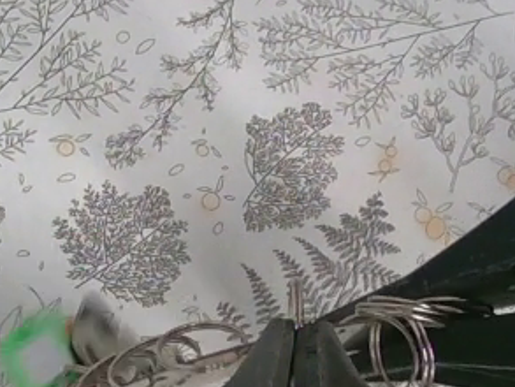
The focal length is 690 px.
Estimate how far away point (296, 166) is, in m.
0.352
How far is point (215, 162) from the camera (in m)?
0.340
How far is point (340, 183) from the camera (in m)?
0.358
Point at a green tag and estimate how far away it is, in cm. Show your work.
Pixel: (36, 356)
Edges: (2, 364), (70, 351)
Size in the image = √((70 - 2)² + (364 - 351)²) = 69 px
Real size ≈ 3.0 cm
Depth = focal length · real size / size in the image = 690 · 3.0 / 69 = 30.0 cm
